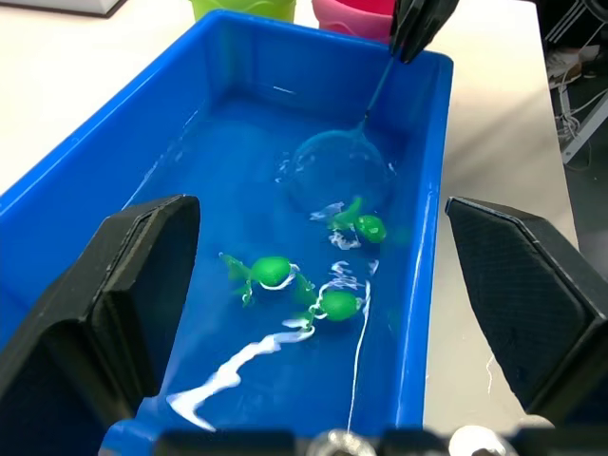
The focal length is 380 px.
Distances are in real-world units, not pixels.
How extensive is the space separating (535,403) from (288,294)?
0.151 meters

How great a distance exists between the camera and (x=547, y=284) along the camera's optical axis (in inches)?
2.45

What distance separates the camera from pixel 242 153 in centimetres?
28.0

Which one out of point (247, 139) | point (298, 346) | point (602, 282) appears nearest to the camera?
point (602, 282)

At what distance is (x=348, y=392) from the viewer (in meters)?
0.184

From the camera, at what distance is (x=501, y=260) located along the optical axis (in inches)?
2.95

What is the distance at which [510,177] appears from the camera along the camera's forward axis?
12.44 inches

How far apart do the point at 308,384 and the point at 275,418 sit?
0.073 feet

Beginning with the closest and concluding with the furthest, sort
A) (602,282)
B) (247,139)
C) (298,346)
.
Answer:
(602,282) < (298,346) < (247,139)

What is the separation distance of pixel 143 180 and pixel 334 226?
130 mm

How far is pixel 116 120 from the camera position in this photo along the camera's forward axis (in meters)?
0.206

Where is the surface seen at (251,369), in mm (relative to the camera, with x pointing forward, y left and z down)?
(187, 26, 71)

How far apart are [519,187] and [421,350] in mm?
233

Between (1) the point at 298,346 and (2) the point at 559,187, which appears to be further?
(2) the point at 559,187

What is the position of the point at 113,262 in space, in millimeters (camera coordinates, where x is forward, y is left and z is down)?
(61, 31, 6)

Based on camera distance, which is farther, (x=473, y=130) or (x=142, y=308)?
(x=473, y=130)

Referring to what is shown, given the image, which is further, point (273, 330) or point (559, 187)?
point (559, 187)

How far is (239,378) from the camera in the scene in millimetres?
184

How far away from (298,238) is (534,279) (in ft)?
0.565

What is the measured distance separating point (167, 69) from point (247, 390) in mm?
199

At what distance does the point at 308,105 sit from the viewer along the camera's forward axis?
0.964ft

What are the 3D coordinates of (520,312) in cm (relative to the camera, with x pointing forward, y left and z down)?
(6.9, -4.1, 1.6)

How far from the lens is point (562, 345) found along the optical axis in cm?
5.9
